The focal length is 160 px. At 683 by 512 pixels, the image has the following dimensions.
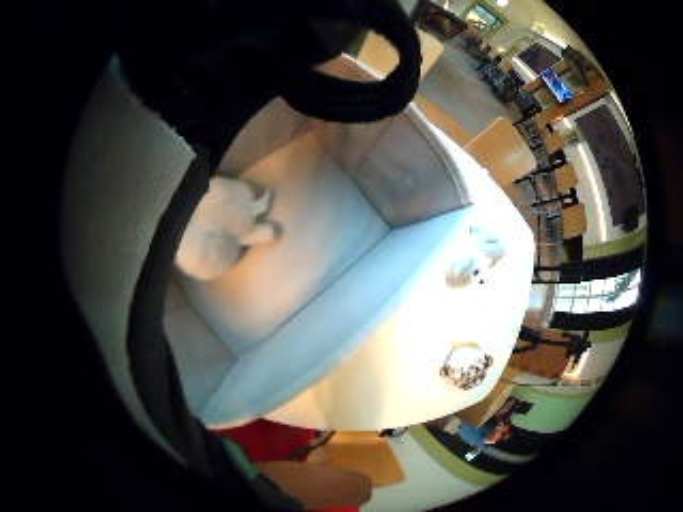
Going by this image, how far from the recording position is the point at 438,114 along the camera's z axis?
1397 mm

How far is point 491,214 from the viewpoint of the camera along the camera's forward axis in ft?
1.141

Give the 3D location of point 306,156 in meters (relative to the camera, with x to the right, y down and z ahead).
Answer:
(-0.068, -0.149, 0.244)

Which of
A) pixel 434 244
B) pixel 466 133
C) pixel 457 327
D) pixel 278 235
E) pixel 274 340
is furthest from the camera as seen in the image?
pixel 466 133

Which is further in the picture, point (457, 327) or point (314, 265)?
point (457, 327)

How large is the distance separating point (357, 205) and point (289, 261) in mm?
136

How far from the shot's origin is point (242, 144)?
0.540 ft

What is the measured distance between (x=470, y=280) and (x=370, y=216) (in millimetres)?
224

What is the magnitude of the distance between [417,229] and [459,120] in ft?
8.188

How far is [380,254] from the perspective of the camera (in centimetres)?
19.2

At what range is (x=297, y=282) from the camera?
21.8 centimetres

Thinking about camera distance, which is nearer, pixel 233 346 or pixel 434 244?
pixel 434 244

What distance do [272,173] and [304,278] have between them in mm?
170

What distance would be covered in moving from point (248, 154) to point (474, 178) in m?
0.518

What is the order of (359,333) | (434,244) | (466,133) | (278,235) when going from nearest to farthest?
(359,333)
(434,244)
(278,235)
(466,133)

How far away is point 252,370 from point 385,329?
214mm

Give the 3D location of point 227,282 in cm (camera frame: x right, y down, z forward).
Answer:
(-17.0, 5.3, 19.3)

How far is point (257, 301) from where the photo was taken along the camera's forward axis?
0.656 ft

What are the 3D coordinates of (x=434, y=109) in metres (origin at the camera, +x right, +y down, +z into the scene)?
(1.061, -1.653, 1.401)

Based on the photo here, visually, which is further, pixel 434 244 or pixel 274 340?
pixel 274 340

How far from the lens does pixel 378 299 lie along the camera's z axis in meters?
0.109

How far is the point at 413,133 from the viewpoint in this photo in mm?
131

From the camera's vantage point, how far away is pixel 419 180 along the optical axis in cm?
16.2
